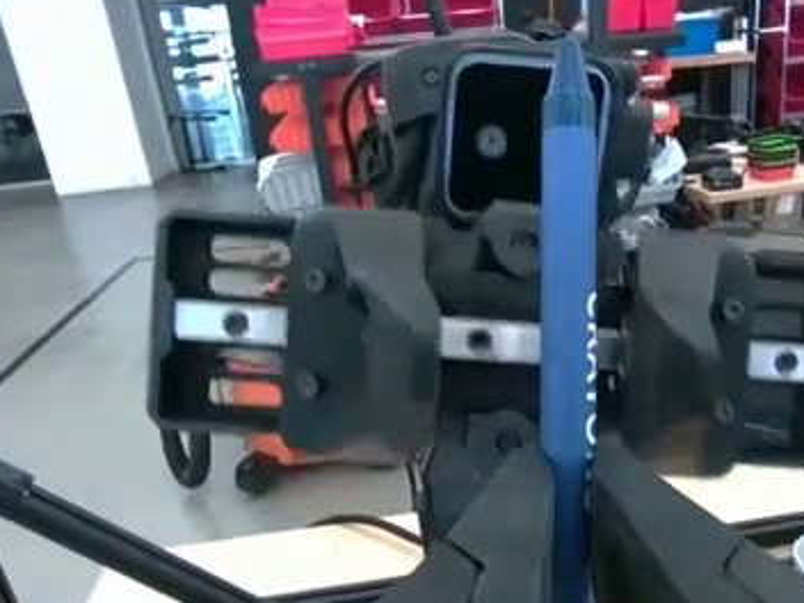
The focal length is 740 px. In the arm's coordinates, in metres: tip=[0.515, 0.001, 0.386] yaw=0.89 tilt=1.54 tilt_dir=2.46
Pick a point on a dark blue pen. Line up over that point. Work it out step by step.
Dark blue pen: at (569, 325)
Going straight down, the gripper lands at: (563, 477)
Gap right in the picture ≈ 0.002 m
Gap up in the picture ≈ -0.004 m
Picture right, in the arm's axes = (cos(yaw), sin(yaw)) = (cos(0.89), sin(0.89)) = (0.629, 0.777)
Picture up, in the arm's axes = (-sin(yaw), cos(yaw)) = (-0.777, 0.629)
Move = gap right × picture right + gap up × picture up = 0.002 × (0.629, 0.777) + (-0.004) × (-0.777, 0.629) = (0.004, -0.001) m
Target = tip + move = (0.515, 0.001) + (0.004, -0.001) = (0.519, 0.000) m
Length of the move = √(0.004² + (-0.001)²) = 0.004 m
Lined up before moving (within 0.02 m)? 0.004 < 0.02, so yes
